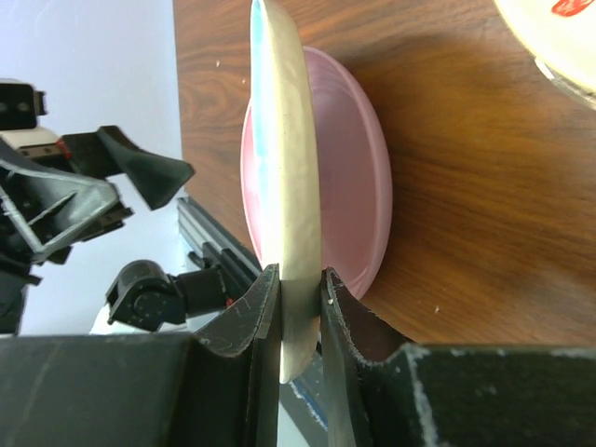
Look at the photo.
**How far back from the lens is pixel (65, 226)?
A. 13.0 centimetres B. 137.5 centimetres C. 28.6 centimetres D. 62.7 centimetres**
C

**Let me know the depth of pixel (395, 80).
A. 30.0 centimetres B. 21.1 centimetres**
B

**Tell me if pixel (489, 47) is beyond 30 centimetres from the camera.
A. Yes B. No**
B

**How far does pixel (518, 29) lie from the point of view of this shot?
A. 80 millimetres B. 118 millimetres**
B

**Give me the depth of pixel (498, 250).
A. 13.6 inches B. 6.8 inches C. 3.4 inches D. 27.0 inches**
B

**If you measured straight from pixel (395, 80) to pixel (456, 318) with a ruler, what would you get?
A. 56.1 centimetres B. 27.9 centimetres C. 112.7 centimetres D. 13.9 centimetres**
D

